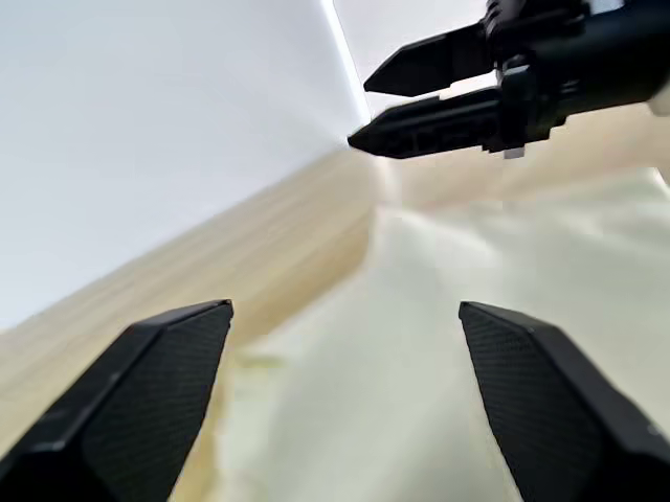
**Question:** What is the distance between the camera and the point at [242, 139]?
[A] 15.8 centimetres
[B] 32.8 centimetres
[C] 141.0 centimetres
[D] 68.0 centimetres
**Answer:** D

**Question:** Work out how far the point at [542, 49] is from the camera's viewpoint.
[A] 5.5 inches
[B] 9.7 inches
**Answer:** A

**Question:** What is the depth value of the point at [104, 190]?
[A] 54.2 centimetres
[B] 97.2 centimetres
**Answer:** A

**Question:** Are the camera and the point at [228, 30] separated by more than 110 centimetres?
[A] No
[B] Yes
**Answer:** A

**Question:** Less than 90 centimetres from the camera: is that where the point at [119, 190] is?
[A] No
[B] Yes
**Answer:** B

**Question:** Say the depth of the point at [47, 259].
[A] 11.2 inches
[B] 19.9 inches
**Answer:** B

